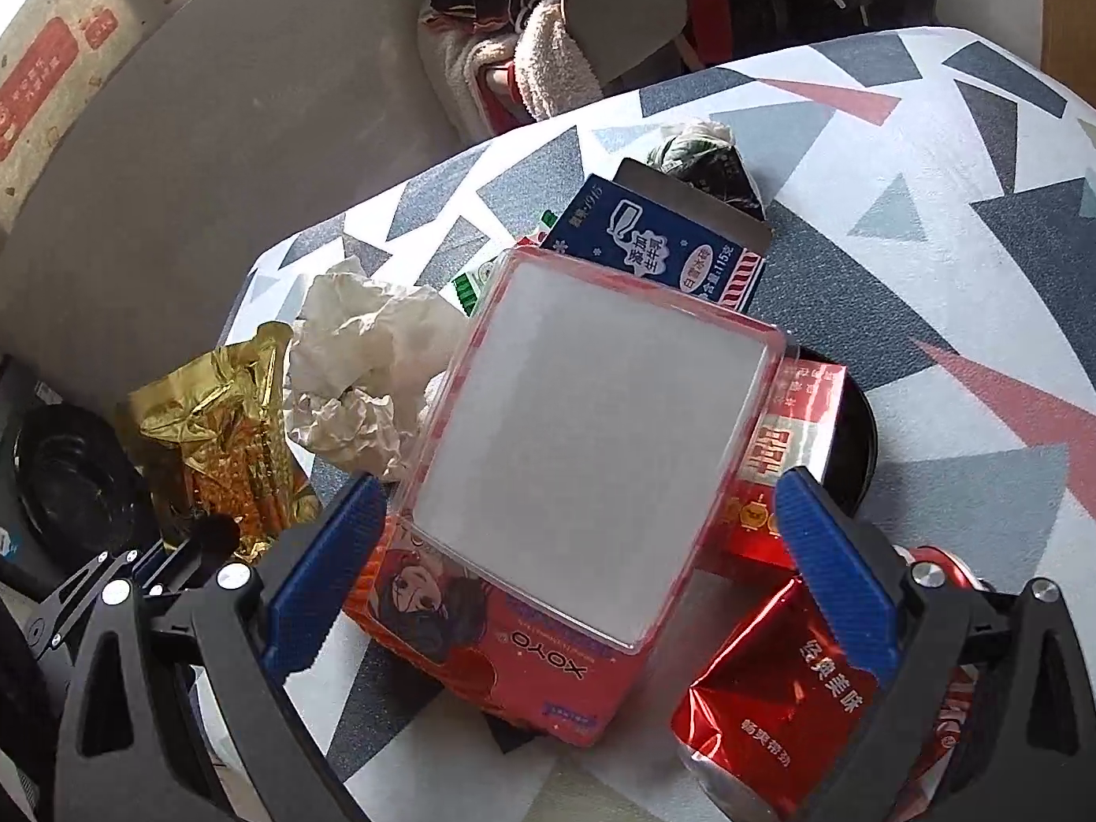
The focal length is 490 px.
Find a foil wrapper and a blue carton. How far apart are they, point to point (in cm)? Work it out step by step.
Foil wrapper: at (211, 424), depth ≈ 15.6 cm
Blue carton: at (614, 228), depth ≈ 17.9 cm
Offset across the image ≈ 18.3 cm
Depth offset = 17.9 - 15.6 = 2.3 cm
Total distance = √(offset across the image² + depth offset²) = √(18.3² + 2.3²) = 18.4 cm
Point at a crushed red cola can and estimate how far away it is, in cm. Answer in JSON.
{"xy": [771, 712], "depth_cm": 10.2}
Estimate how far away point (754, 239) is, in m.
0.184
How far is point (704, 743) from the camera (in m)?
0.094
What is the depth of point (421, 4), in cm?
91.1
